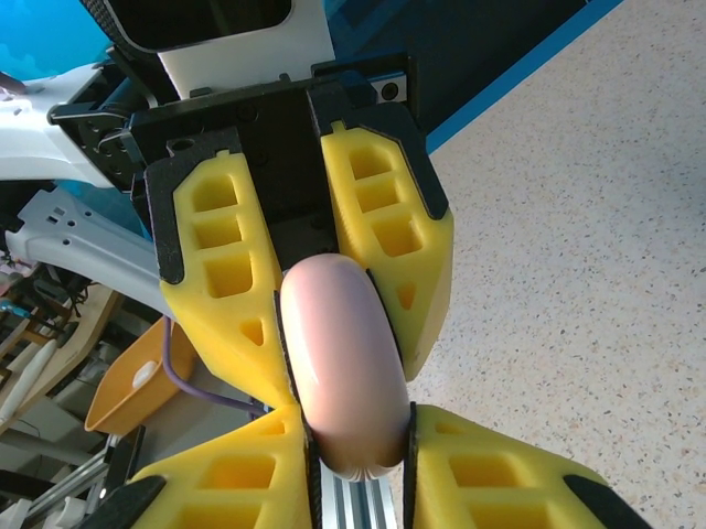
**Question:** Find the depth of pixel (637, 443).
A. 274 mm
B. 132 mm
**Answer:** A

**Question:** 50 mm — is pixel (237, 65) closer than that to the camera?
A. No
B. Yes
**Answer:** A

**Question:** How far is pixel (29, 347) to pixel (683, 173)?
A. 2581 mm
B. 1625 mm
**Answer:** A

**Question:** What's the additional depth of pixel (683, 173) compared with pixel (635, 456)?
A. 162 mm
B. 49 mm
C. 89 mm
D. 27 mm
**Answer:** C

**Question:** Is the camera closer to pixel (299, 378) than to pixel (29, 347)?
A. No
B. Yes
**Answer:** B

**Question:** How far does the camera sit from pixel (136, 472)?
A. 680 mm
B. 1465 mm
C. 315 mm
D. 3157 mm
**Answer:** A

